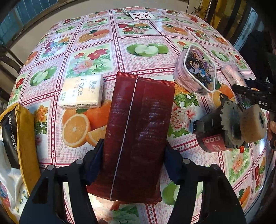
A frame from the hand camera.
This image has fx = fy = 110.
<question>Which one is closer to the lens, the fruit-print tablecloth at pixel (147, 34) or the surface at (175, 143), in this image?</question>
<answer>The surface at (175, 143).</answer>
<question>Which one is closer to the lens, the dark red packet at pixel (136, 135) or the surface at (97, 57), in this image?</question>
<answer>The dark red packet at pixel (136, 135).</answer>
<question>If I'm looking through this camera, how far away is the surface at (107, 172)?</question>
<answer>Around 9.0 cm.</answer>
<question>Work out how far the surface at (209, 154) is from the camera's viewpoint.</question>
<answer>Maybe 11.7 cm.</answer>
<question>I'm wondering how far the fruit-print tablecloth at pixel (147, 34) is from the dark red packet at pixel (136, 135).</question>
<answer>Straight line: 25.0 cm.</answer>
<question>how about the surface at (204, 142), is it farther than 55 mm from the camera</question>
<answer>Yes.</answer>
